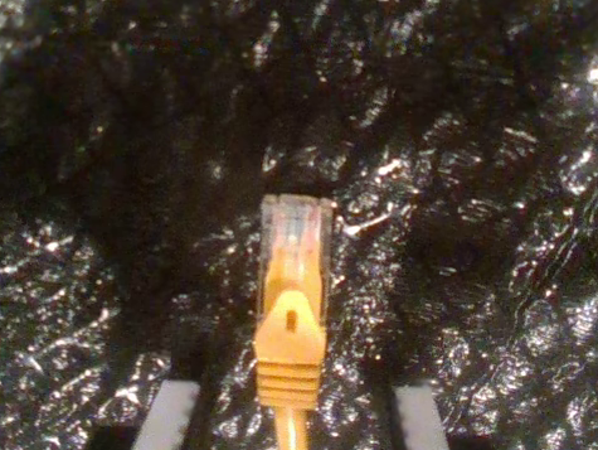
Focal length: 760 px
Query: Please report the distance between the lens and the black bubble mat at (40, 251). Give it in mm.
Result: 127 mm
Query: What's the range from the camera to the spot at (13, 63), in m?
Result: 0.109 m
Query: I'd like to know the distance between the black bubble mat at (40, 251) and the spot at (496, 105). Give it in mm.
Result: 77 mm
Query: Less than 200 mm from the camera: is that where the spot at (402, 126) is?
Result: Yep
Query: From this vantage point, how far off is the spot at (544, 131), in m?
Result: 0.123 m
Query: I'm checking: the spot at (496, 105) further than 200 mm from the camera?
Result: Nope
